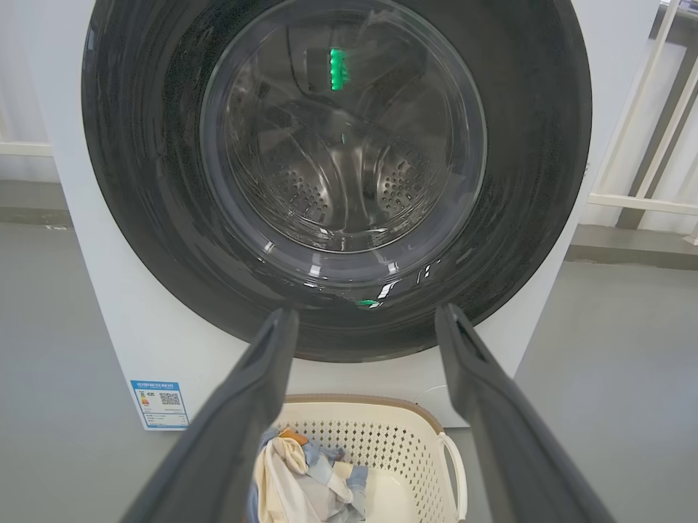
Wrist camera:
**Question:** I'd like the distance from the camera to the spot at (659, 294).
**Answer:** Approx. 108.3 centimeters.

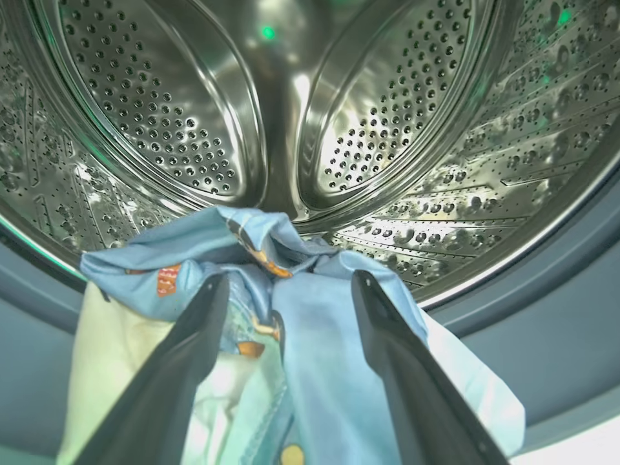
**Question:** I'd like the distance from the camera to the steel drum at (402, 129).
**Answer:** Approx. 39.9 centimeters.

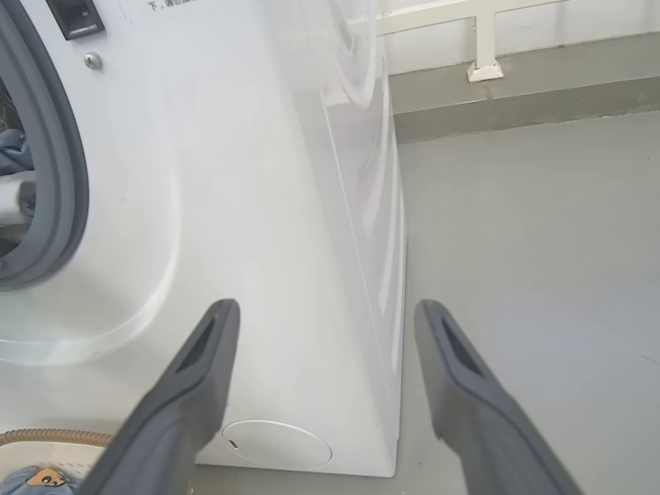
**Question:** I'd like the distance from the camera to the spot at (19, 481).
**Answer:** Approx. 42.5 centimeters.

